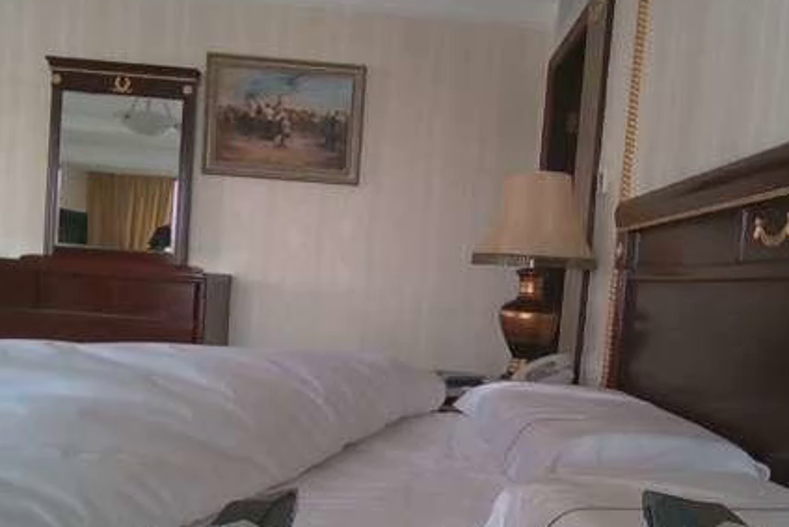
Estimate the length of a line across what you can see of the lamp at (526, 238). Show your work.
True size ≈ 57.3 cm
Edges: (510, 178), (554, 338)
Size in the image = √((554 − 510)² + (338 − 178)²) = 166 px
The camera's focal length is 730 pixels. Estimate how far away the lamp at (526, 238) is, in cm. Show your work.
Distance from the camera = focal length × true size ÷ size in the image = 730 × 57.3 ÷ 166 = 252.0 cm
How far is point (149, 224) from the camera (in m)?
3.71
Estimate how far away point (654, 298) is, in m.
1.82
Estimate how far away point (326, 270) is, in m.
3.79
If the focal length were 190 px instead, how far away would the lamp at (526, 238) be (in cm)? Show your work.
Distance from the camera = focal length × true size ÷ size in the image = 190 × 57.3 ÷ 166 = 65.6 cm
